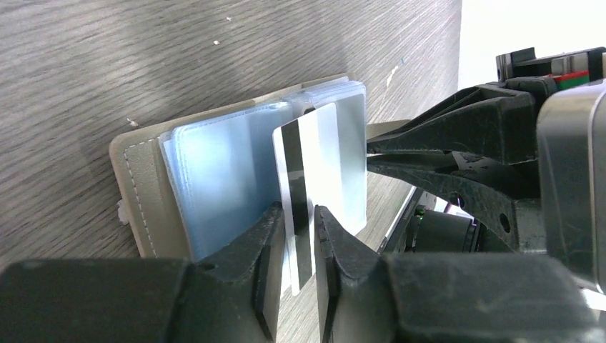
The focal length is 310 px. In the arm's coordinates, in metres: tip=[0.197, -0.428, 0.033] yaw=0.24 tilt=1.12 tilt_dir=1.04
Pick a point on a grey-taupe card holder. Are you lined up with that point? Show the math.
Grey-taupe card holder: pixel (135, 153)
Where the gripper would land if lowered vertically: (297, 210)
Gap right in the image ≈ -0.066 m
Gap up in the image ≈ 0.033 m
Image right, in the arm's axes = (cos(yaw), sin(yaw)) = (cos(0.24), sin(0.24)) = (0.971, 0.238)
Image up, in the arm's axes = (-sin(yaw), cos(yaw)) = (-0.238, 0.971)
Move = gap right × image right + gap up × image up = -0.066 × (0.971, 0.238) + 0.033 × (-0.238, 0.971) = (-0.072, 0.016) m
New position = tip + move = (0.197, -0.428) + (-0.072, 0.016) = (0.125, -0.412) m
Distance to move = √((-0.072)² + 0.016²) = 0.074 m
Lined up (within 0.02 m)? 0.074 ≥ 0.02, so no
